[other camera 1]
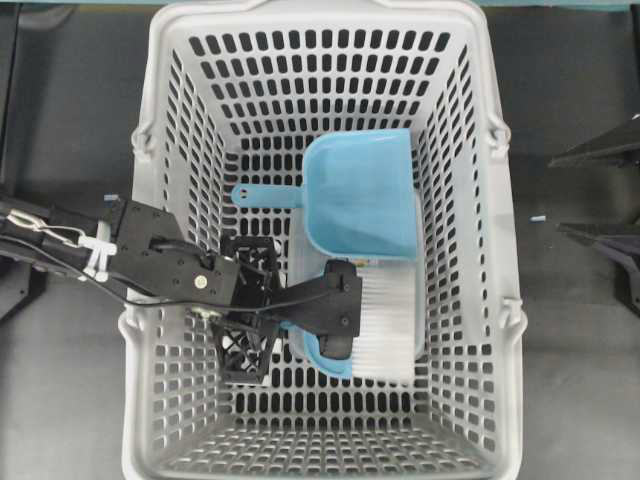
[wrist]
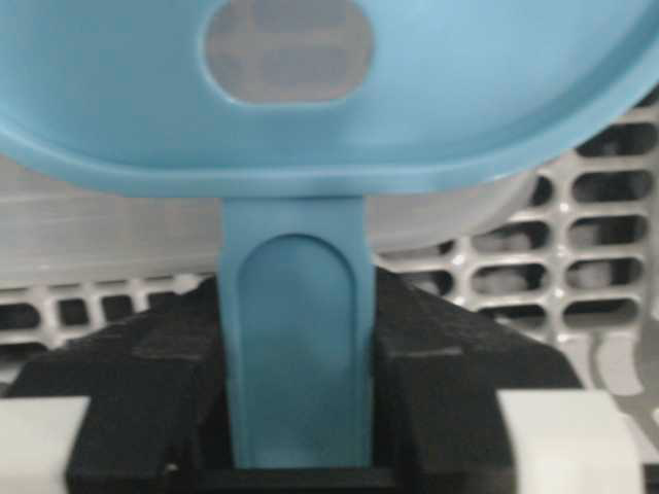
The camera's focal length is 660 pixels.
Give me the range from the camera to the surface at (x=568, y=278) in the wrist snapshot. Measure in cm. Around 20.4 cm.
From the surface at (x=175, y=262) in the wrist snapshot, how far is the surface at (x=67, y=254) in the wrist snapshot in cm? Around 1.9 cm.
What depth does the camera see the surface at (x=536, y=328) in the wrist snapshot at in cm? Around 20.5 cm.
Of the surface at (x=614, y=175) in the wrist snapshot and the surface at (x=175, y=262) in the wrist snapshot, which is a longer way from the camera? The surface at (x=614, y=175) in the wrist snapshot.
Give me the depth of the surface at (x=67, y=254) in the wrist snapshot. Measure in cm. Around 11.5 cm.
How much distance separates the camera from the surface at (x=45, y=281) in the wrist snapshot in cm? Around 11.7 cm.
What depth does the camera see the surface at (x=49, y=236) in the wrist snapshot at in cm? Around 11.4 cm.
